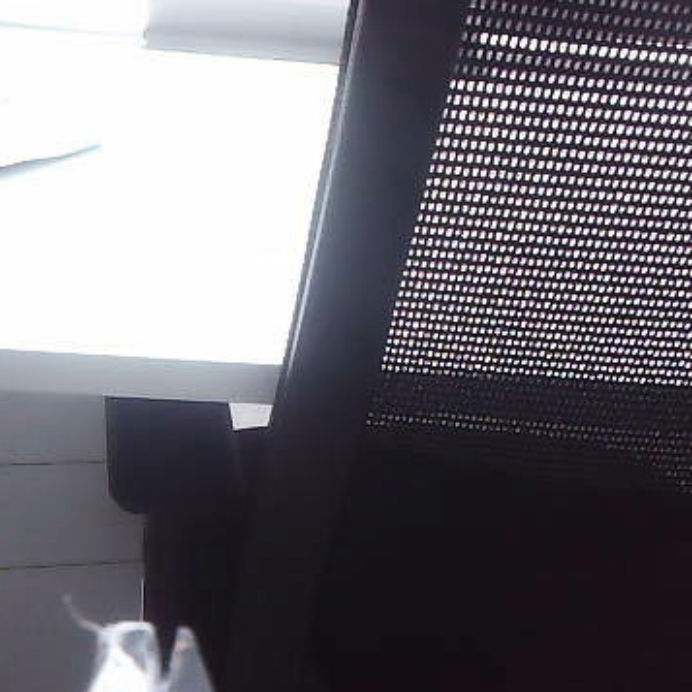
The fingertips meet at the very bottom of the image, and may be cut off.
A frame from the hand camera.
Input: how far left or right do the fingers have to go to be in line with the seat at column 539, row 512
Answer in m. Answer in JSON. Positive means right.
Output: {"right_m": 0.149}
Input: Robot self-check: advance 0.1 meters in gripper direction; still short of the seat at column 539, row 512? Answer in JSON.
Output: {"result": true}
